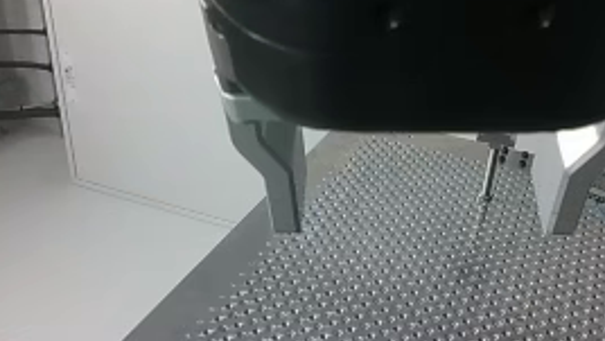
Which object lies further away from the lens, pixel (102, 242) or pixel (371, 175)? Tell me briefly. Looking at pixel (102, 242) and pixel (371, 175), the one further back is pixel (102, 242).
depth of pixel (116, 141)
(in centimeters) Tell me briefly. From the viewpoint of this photo, pixel (116, 141) is 196 cm away.
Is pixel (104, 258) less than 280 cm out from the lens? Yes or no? Yes
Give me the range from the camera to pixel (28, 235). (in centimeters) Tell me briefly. From the lens, pixel (28, 235) is about 189 cm away.
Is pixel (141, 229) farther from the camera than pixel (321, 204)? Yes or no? Yes
